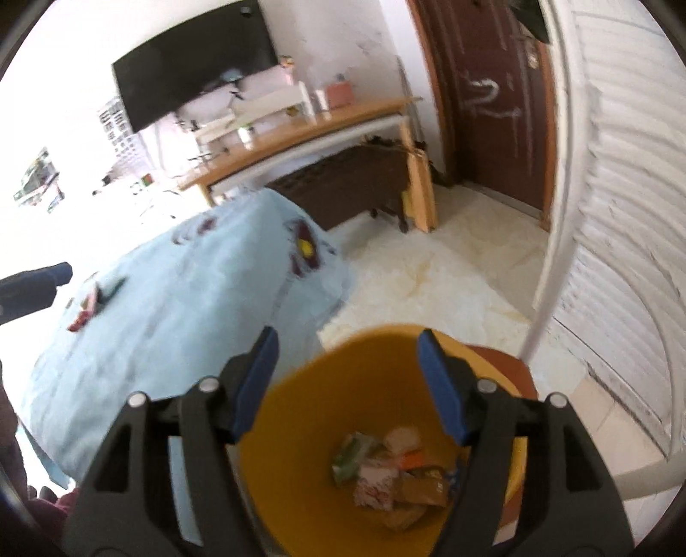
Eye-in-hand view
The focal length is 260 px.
The estimated depth of the point at [164, 414] from the camera is 60 mm.
The estimated depth of the point at [302, 113] from the camera is 1441 mm.
Measured from the camera, the point at [210, 311] is 164 mm away.
The point at [164, 414] and the point at [499, 234] are 1501 mm apart.
The point at [462, 111] sits deeper in the scene than the point at [311, 374], by 1116 mm.
The point at [499, 234] has a depth from the camera of 1253 mm.
Measured from the camera, the point at [299, 312] is 343 mm away.
